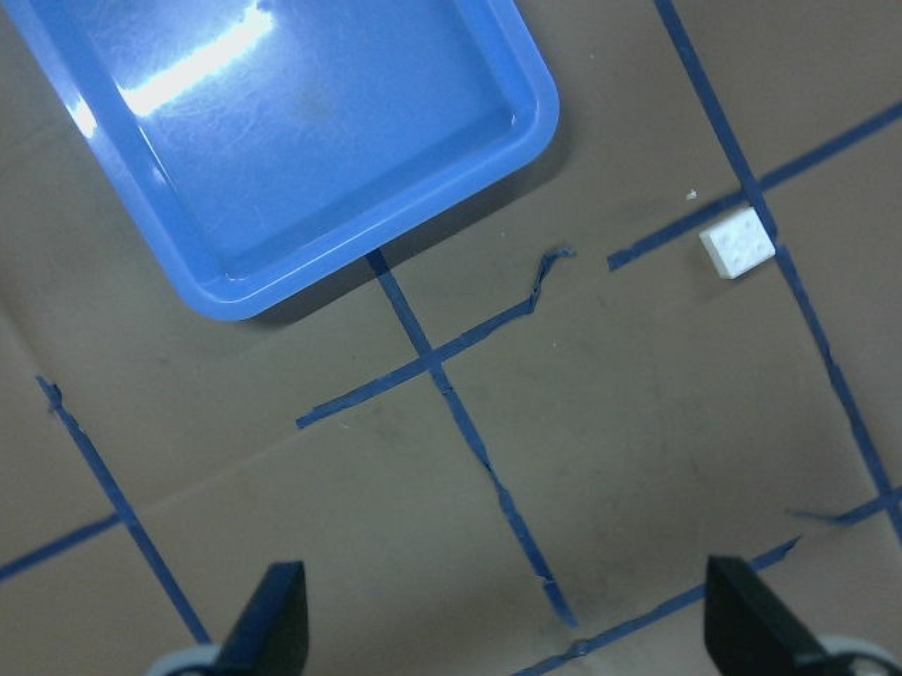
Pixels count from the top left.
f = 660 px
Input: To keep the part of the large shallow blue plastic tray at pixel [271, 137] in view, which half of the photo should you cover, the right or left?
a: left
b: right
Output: b
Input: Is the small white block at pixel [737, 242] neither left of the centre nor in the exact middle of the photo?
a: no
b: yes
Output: b
